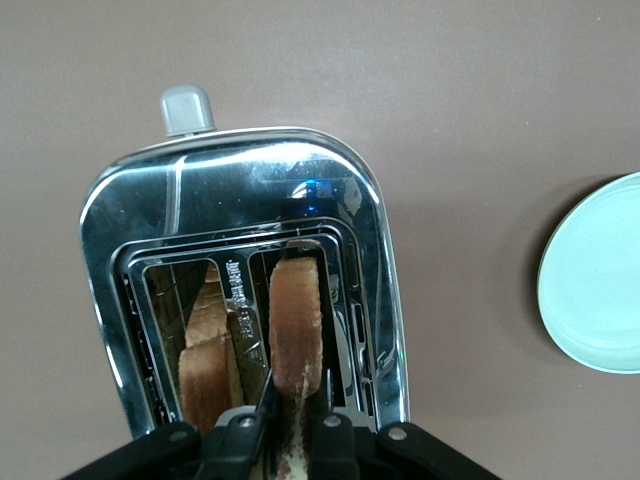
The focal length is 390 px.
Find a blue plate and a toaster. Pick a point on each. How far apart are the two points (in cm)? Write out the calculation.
Blue plate: at (590, 269), depth ≈ 37.0 cm
Toaster: at (203, 202), depth ≈ 17.6 cm
Offset in the image plane ≈ 31.5 cm
Depth offset = 37.0 − 17.6 = 19.4 cm
Distance = √(offset in the image plane² + depth offset²) = √(31.5² + 19.4²) = 37.0 cm
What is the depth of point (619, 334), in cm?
38.7
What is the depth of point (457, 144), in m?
0.35
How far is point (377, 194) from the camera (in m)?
0.18
